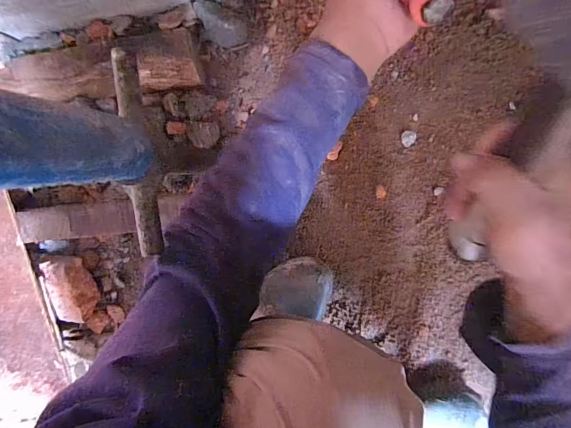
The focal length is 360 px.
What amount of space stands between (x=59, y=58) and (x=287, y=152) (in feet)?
1.376

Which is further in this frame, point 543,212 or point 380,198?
point 380,198

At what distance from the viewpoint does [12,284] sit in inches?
20.40

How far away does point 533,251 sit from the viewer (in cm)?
24.4

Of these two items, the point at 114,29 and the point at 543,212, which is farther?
the point at 114,29

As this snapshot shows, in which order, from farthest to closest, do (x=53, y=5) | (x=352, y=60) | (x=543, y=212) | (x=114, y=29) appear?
(x=114, y=29) → (x=53, y=5) → (x=352, y=60) → (x=543, y=212)

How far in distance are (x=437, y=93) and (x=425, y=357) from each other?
1.350 ft

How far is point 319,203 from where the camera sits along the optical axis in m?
0.571

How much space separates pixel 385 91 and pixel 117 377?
0.501 meters

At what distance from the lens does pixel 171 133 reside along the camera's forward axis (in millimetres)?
529

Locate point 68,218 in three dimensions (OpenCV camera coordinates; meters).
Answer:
(-0.307, 0.006, 0.500)

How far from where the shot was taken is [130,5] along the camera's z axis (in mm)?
484

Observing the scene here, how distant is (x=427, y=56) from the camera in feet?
1.754

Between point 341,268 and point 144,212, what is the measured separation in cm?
37.7

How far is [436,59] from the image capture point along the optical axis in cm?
53.5

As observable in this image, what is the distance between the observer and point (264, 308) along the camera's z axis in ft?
1.794

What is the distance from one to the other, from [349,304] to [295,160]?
36.6 cm

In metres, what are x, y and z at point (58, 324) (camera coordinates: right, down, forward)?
(-0.361, 0.175, 0.561)

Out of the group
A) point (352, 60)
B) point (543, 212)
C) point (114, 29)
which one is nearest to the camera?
point (543, 212)

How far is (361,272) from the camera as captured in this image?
58.3 centimetres

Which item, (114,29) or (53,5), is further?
(114,29)

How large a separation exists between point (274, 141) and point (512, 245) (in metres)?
0.180

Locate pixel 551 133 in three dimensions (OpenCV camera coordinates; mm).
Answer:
(150, -46, 210)
